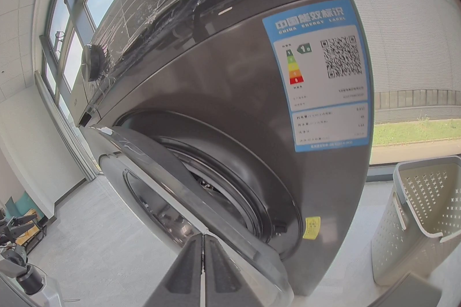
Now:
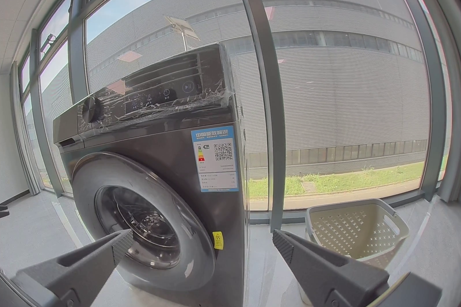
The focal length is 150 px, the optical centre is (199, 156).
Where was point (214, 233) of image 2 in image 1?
[308, 220]
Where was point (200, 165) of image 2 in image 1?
[293, 94]
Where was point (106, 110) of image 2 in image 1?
[105, 52]
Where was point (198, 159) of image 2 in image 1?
[290, 80]
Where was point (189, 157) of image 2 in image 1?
[269, 78]
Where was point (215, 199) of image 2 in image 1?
[321, 164]
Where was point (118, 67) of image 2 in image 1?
hidden
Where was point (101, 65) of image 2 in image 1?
hidden
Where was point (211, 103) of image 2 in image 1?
out of view
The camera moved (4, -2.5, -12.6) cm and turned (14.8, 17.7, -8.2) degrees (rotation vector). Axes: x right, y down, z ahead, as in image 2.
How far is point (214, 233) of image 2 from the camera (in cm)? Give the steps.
Match in image 1: (308, 220)
Lens distortion: too large to triangulate
Estimated depth ≈ 28.3 cm
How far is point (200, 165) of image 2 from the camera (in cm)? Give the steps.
Match in image 1: (293, 94)
Lens distortion: too large to triangulate
Estimated depth ≈ 24.6 cm
